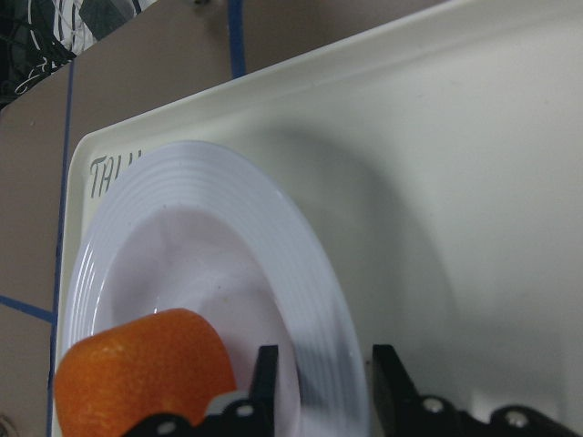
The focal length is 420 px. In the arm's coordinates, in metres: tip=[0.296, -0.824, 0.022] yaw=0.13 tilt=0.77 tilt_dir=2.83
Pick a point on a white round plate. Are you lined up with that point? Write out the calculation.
White round plate: pixel (193, 231)
Going straight down, the gripper lands at: (324, 370)
Error right in the image ~ -0.067 m
Error up in the image ~ 0.060 m
Image right, in the arm's axes = (cos(yaw), sin(yaw)) = (cos(0.13), sin(0.13)) = (0.992, 0.130)
Image up, in the arm's axes = (-sin(yaw), cos(yaw)) = (-0.130, 0.992)
Move = error right * image right + error up * image up = -0.067 * (0.992, 0.130) + 0.060 * (-0.130, 0.992) = (-0.074, 0.051) m
Goal = tip + move = (0.296, -0.824) + (-0.074, 0.051) = (0.222, -0.773) m
Length of the move = sqrt((-0.074)**2 + 0.051**2) = 0.090 m
Lined up (within 0.02 m)? 0.090 >= 0.02, so no
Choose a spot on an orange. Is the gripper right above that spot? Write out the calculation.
Orange: pixel (158, 363)
Going straight down, the gripper lands at: (324, 370)
Error right in the image ~ -0.043 m
Error up in the image ~ 0.005 m
Image right, in the arm's axes = (cos(yaw), sin(yaw)) = (cos(0.13), sin(0.13)) = (0.992, 0.130)
Image up, in the arm's axes = (-sin(yaw), cos(yaw)) = (-0.130, 0.992)
Move = error right * image right + error up * image up = -0.043 * (0.992, 0.130) + 0.005 * (-0.130, 0.992) = (-0.043, -0.001) m
Goal = tip + move = (0.296, -0.824) + (-0.043, -0.001) = (0.253, -0.825) m
Length of the move = sqrt((-0.043)**2 + (-0.001)**2) = 0.043 m
Lined up (within 0.02 m)? 0.043 >= 0.02, so no
